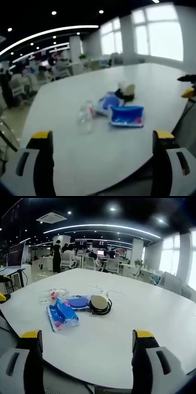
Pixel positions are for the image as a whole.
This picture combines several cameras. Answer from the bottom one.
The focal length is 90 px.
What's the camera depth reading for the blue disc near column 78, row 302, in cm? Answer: 41 cm.
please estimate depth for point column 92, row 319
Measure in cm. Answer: 34 cm.
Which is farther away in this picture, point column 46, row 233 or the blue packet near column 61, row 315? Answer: Point column 46, row 233.
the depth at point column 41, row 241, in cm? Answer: 436 cm.
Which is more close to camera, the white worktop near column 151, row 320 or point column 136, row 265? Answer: The white worktop near column 151, row 320.
